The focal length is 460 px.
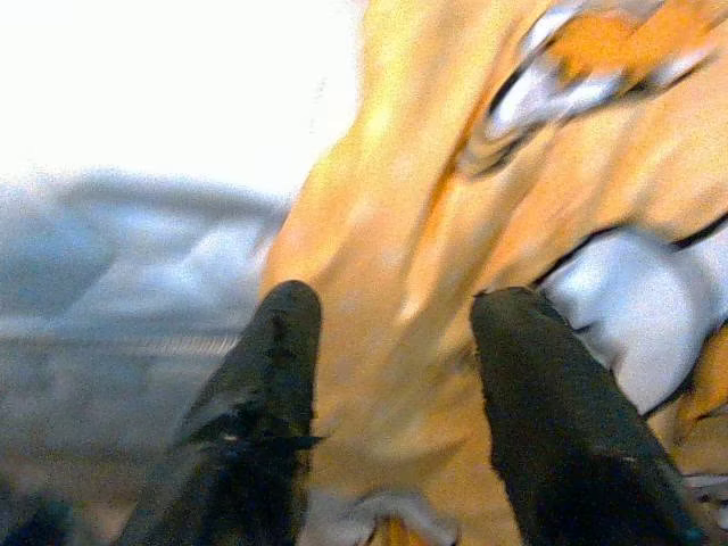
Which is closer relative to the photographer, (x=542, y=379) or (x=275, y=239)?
(x=542, y=379)

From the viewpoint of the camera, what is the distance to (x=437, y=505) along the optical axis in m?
0.371

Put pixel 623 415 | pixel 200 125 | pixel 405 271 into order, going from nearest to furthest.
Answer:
pixel 623 415, pixel 405 271, pixel 200 125

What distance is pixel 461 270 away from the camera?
9.30 inches

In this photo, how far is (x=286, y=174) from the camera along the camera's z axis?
0.255 m

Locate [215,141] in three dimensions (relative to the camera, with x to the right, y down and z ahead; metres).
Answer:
(-0.085, -0.074, 0.263)

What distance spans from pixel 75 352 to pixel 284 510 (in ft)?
0.976

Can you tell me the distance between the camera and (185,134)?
265 millimetres

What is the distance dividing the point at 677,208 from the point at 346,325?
182 mm

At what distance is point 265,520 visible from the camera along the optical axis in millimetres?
63

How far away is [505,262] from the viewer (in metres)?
0.239

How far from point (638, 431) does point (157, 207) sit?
0.247 metres

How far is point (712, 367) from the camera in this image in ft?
0.820

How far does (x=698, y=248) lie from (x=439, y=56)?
0.562 ft

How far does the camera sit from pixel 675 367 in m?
0.246

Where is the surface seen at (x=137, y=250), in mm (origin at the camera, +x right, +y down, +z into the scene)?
(-127, -11, 257)

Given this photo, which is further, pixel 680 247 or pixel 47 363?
pixel 47 363

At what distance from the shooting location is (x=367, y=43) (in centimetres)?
25.4

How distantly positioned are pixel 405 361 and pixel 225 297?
0.365ft

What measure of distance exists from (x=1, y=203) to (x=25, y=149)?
3.3cm

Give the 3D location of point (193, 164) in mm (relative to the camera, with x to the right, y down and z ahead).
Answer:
(-94, -58, 254)

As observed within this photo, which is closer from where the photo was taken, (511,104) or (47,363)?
(511,104)

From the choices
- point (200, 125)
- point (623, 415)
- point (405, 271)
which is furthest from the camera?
point (200, 125)
